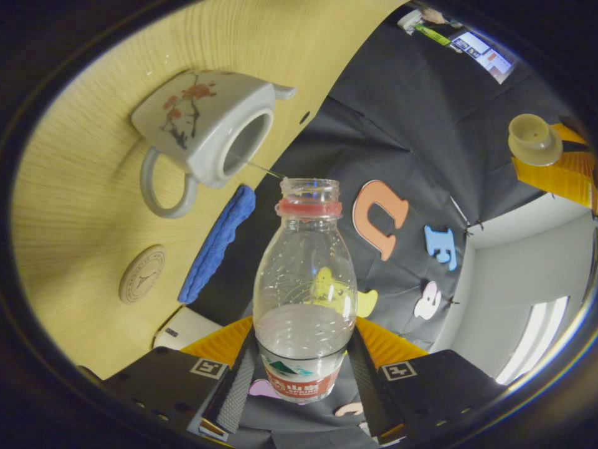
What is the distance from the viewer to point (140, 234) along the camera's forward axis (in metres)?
0.185

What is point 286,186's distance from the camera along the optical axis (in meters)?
0.104

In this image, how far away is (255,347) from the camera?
0.347ft

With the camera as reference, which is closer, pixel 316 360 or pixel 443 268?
pixel 316 360

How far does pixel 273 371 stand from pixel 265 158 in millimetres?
520

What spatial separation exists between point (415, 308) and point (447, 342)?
1.471 meters

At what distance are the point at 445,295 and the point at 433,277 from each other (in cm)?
23.5

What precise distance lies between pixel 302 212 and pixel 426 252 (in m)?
1.114

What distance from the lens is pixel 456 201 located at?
115.4cm

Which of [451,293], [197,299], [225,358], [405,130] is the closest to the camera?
[225,358]

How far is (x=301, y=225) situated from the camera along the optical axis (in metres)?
0.103

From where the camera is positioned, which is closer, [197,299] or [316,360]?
[316,360]

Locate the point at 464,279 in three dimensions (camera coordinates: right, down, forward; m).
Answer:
(1.951, 0.731, 1.667)

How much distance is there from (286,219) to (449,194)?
1506 millimetres

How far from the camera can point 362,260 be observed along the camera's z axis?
2.550ft

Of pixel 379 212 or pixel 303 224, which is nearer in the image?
pixel 303 224

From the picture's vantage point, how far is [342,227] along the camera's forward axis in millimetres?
776

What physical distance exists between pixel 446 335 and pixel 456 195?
5.404ft

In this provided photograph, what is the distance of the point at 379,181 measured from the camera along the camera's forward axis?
0.894 m

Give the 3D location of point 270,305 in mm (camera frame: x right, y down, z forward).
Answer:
(-15, 49, 97)

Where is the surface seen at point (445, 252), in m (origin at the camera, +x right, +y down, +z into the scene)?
(0.929, 0.196, 1.013)

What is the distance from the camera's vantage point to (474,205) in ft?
3.534

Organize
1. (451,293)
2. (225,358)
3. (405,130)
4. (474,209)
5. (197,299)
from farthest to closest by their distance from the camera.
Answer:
(474,209)
(451,293)
(405,130)
(197,299)
(225,358)
